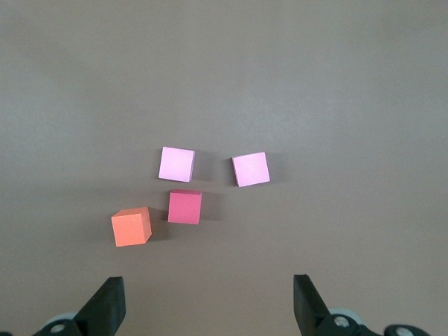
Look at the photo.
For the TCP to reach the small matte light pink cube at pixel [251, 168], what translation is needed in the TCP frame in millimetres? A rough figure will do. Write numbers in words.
Right: fifty-eight millimetres, up: twenty-six millimetres, forward: four hundred six millimetres.

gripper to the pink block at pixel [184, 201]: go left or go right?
Left.

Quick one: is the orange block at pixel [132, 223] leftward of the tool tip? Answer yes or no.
Yes.

